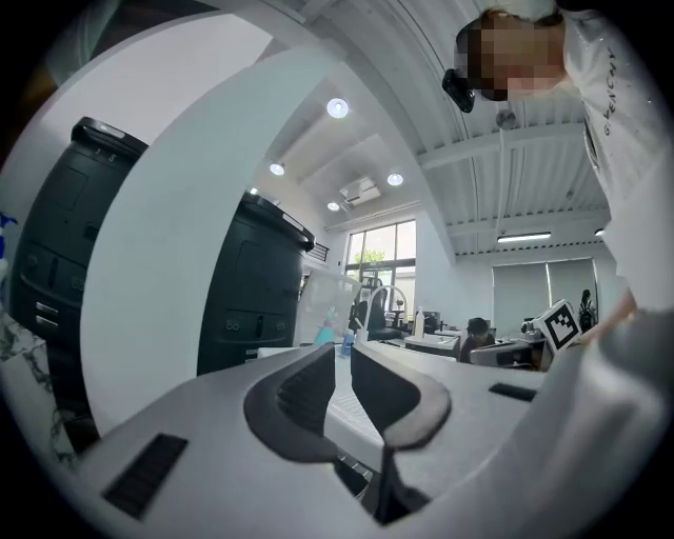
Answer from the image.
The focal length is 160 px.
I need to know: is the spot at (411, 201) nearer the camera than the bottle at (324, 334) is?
no

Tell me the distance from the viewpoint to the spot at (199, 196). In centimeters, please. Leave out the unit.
20.3

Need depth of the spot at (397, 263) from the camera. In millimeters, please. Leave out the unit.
5484

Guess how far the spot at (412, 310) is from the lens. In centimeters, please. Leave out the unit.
479.0

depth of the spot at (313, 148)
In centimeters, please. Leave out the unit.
430.5

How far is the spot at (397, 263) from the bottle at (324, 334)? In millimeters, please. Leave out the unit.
5401

